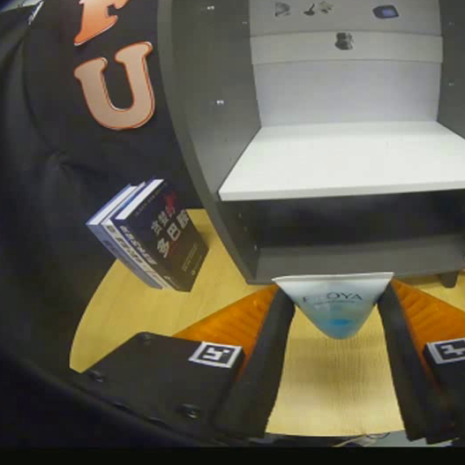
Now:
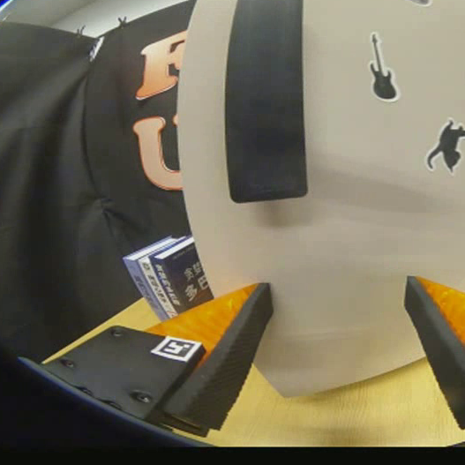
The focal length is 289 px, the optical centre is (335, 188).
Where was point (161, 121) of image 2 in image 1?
[103, 61]
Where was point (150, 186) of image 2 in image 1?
[101, 129]
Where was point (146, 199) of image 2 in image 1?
[101, 144]
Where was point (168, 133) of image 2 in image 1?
[112, 72]
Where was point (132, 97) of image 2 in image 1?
[71, 45]
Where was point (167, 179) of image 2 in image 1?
[115, 118]
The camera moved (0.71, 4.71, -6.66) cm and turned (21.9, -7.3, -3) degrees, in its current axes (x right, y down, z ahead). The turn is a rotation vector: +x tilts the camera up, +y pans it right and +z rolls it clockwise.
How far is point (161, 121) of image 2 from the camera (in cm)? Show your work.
In image 1: (103, 61)
Lens distortion: too large to triangulate
Depth ≈ 78.5 cm
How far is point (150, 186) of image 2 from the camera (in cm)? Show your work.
In image 1: (101, 129)
Lens distortion: too large to triangulate
Depth ≈ 82.6 cm
